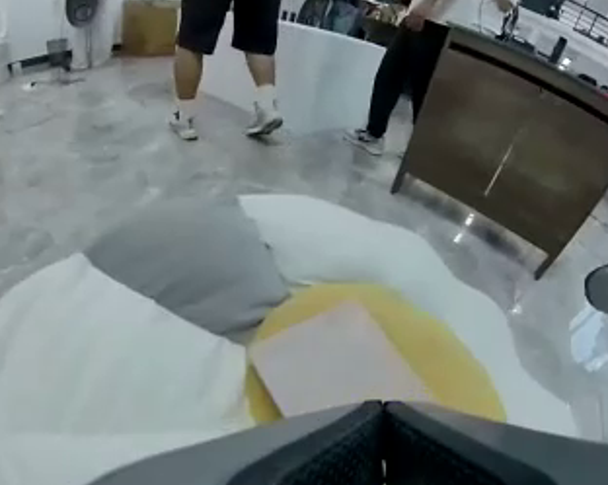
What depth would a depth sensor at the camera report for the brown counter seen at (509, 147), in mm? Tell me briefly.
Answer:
Looks like 856 mm.
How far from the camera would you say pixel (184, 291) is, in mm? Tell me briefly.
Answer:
Approximately 424 mm.
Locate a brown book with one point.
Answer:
This image doesn't seem to have a brown book in it.
